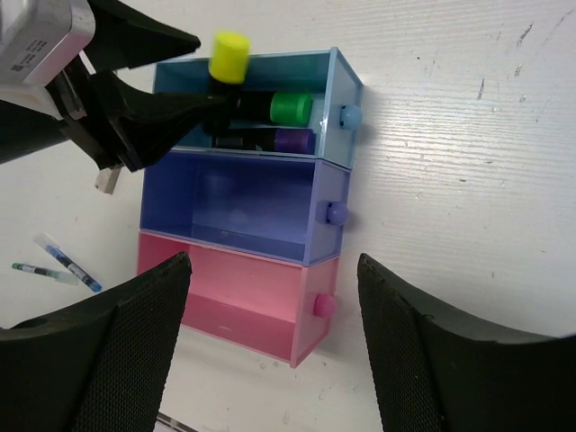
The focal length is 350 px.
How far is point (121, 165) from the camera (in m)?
0.245
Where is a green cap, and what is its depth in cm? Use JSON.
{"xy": [291, 108], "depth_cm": 30.3}
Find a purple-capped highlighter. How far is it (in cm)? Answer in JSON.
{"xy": [299, 141], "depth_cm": 30.2}
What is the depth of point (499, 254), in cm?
25.7
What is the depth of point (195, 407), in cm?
38.6
